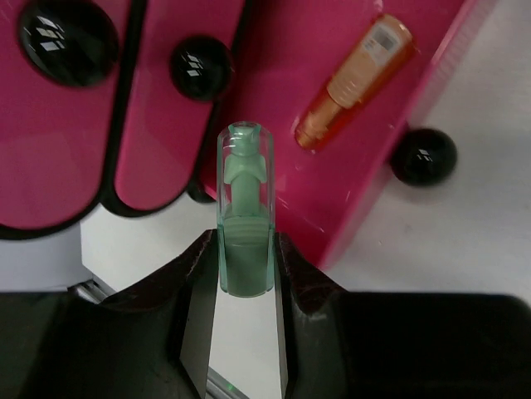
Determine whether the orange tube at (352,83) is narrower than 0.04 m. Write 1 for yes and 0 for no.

1

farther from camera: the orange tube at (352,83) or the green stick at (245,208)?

The orange tube

